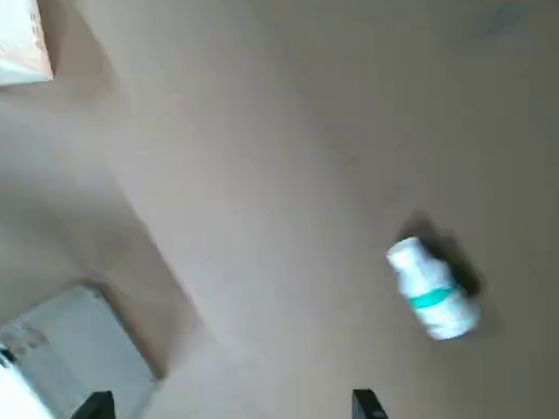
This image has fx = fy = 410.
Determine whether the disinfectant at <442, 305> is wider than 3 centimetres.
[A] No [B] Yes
[B]
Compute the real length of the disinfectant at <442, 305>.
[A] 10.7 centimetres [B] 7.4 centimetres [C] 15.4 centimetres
[A]
